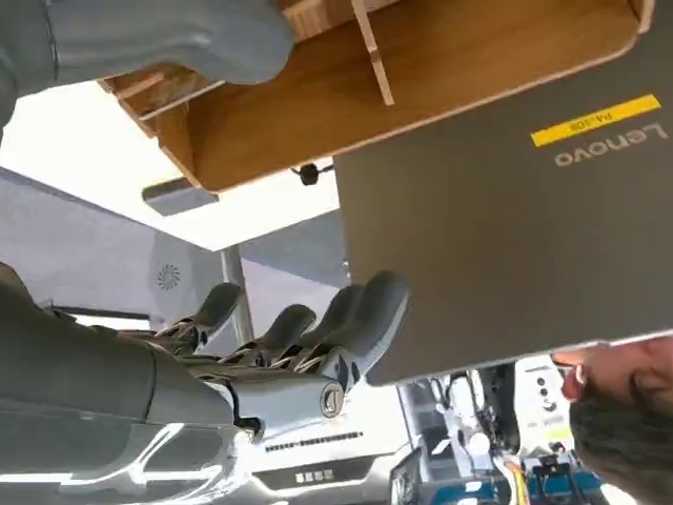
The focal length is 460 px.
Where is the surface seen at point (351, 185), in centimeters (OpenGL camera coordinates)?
(1.1, 5.2, -35.7)

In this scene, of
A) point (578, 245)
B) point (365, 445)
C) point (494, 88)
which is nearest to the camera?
point (494, 88)

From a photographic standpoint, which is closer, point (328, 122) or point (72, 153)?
point (328, 122)

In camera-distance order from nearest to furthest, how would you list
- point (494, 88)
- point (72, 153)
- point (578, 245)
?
1. point (494, 88)
2. point (578, 245)
3. point (72, 153)

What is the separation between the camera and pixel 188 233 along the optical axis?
23.54 inches

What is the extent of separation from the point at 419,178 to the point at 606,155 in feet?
0.379

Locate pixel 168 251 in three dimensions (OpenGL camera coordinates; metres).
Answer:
(-0.582, 0.002, -1.533)

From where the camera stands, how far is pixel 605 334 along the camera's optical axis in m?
0.246

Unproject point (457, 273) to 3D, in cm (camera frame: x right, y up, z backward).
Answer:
(7.5, -1.3, -29.2)

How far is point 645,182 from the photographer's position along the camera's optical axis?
0.918 ft

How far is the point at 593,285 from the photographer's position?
0.261 m

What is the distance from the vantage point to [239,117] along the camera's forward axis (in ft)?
0.724

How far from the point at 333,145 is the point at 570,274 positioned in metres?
0.159

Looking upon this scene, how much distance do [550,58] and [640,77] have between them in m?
0.174

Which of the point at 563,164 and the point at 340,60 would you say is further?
the point at 563,164

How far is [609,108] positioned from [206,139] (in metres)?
0.260

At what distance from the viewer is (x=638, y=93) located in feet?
1.016

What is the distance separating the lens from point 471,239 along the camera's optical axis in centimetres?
30.0

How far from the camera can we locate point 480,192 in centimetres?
31.4

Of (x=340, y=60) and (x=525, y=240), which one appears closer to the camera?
(x=340, y=60)

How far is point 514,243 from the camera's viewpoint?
0.946 feet

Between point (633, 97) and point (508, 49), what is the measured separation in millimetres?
168

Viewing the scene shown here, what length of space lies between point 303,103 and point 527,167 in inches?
6.78
